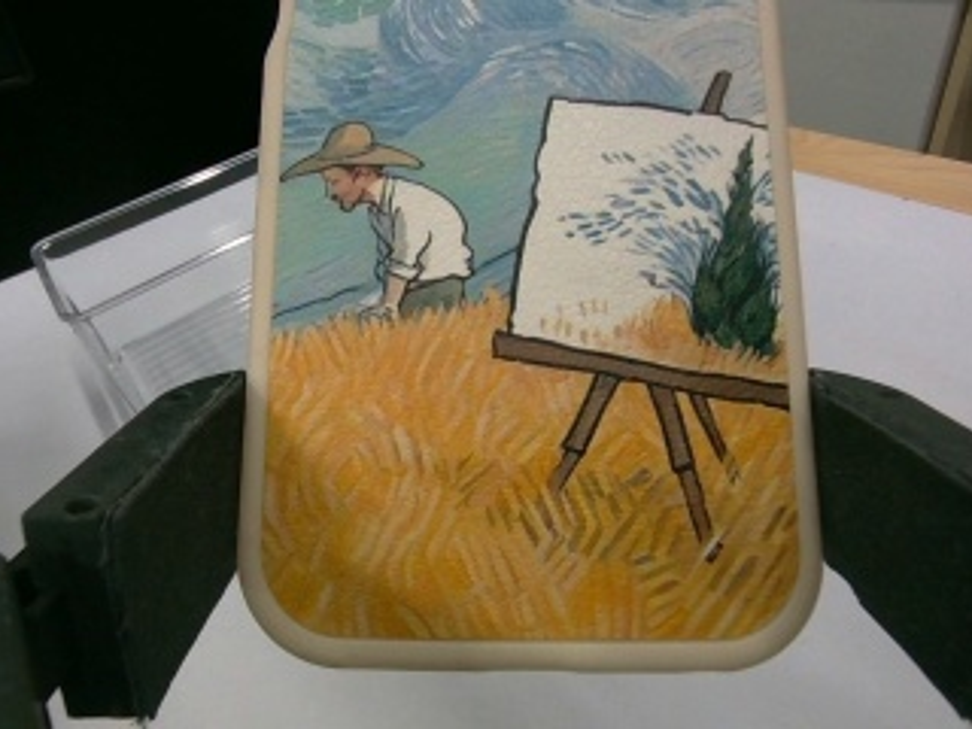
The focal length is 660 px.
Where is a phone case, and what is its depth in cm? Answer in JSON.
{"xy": [527, 438], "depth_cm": 8.3}
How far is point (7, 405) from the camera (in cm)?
36.5
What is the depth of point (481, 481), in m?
0.082
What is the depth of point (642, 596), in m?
0.080
